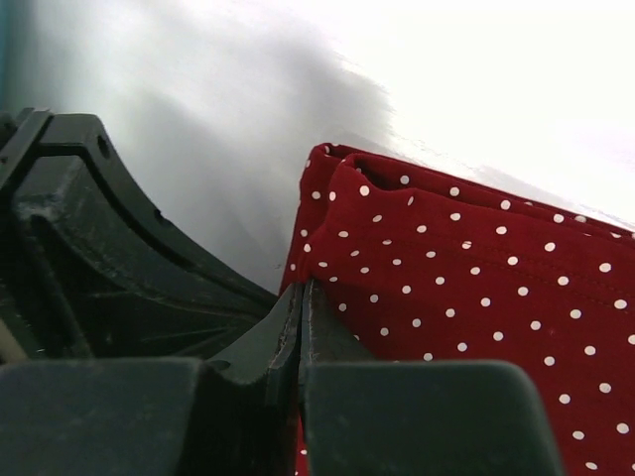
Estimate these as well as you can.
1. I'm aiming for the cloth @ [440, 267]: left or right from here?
right
